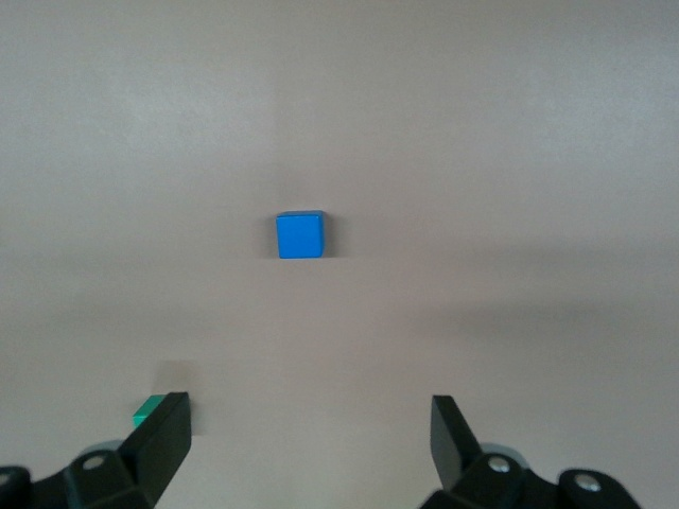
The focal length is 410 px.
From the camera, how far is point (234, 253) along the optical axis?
0.528 m

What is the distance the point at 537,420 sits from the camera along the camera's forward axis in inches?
22.26

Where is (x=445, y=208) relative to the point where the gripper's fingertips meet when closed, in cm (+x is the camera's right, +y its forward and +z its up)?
(13.7, 33.9, 11.8)

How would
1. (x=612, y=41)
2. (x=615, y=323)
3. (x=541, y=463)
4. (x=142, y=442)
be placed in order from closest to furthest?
1. (x=142, y=442)
2. (x=612, y=41)
3. (x=615, y=323)
4. (x=541, y=463)

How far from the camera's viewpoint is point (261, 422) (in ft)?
1.920

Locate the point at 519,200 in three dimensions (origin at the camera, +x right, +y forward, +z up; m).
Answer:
(0.215, 0.496, 0.067)

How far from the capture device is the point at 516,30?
453mm

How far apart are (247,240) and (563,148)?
0.398 meters

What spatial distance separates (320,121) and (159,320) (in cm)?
33.9

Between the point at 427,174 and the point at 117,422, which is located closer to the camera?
the point at 427,174

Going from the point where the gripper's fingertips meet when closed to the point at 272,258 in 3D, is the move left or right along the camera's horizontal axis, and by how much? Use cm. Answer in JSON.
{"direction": "left", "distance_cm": 7.9}

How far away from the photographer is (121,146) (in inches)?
19.75

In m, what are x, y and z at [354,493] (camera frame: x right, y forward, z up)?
(0.019, 0.608, -0.354)

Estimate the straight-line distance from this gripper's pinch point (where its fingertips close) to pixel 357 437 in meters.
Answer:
0.466

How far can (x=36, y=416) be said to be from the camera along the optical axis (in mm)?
599

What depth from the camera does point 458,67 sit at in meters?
0.464

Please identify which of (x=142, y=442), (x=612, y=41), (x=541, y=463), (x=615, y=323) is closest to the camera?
(x=142, y=442)

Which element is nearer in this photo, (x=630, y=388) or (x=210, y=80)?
(x=210, y=80)

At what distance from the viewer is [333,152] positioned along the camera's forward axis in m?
0.492

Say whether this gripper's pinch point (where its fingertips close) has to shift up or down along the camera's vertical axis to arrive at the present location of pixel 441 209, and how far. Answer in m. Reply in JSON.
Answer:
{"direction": "up", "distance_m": 0.117}

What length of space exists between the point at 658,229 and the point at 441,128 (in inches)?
11.58

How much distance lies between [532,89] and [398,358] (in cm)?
36.9

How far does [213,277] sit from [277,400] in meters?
0.195

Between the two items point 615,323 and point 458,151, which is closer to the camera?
point 458,151

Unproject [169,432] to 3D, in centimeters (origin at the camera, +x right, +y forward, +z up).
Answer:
(-5.6, 13.1, -5.7)

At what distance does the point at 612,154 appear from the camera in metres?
0.479

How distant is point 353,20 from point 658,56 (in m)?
0.341
